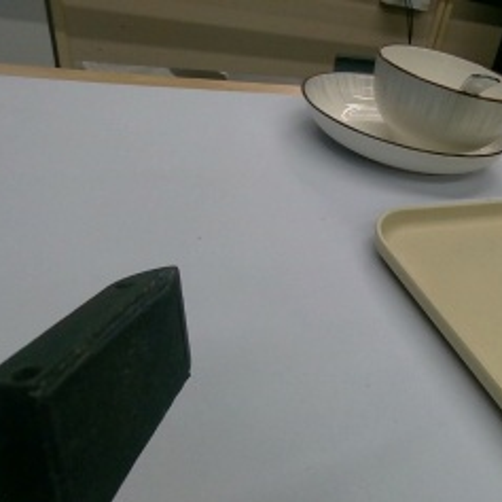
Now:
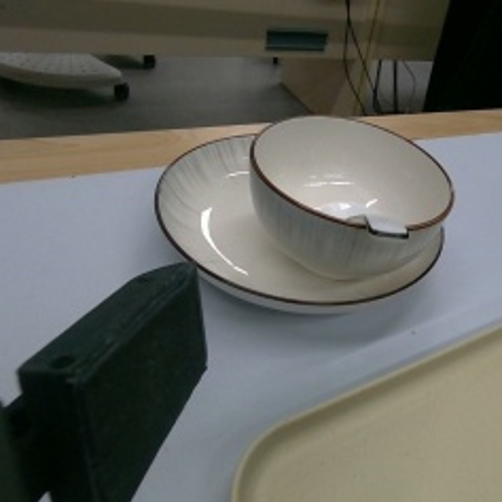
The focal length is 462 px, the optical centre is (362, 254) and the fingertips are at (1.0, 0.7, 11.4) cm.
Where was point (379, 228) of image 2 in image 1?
[475, 94]
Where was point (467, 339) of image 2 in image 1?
out of view
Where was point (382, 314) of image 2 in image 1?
[463, 188]
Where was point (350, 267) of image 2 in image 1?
[448, 132]
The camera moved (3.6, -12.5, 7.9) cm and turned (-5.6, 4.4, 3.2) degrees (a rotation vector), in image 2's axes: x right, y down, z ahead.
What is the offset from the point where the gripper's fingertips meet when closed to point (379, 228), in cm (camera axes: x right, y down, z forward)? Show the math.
Same point in image 1: (475, 94)
Lens distortion: small
With the camera's turn undone = (475, 94) rotated by (5.6, -4.4, -3.2) degrees = (431, 39)
Parallax in y = 39 - 228 = -189 px
Pixels from centre = 39 - 254 = -215 px
Depth = (focal length · move down - pixels from centre · move ahead) / parallax = (462 · (-12.5) - (-215) · 7.9) / (-189) = (-5775 - (-1698.5)) / (-189) = -4076.5 / (-189) = 21.6 cm
Right of the camera = (x - centre x) · depth / focal length = (379 - 362) · 21.6 / 462 = 0.8 cm
Down from the camera = (y - centre y) · depth / focal length = (228 - 254) · 21.6 / 462 = -1.2 cm
Offset = (right, down, depth) - fingertips = (0.8, -1.2, 21.6) - (1.0, 0.7, 11.4) = (-0.2, -1.9, 10.2) cm
Between the fingers? no
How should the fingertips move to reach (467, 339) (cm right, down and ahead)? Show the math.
Same point in image 1: out of view, so can't triangulate
Estimated depth ≈ 25.4 cm
Right of the camera = (x - centre x) · depth / focal length = (467 - 362) · 25.4 / 462 = 5.8 cm
Down from the camera = (y - centre y) · depth / focal length = (339 - 254) · 25.4 / 462 = 4.7 cm
Offset = (right, down, depth) - fingertips = (5.8, 4.7, 25.4) - (1.0, 0.7, 11.4) = (4.8, 4.0, 14.0) cm
Between the fingers? no
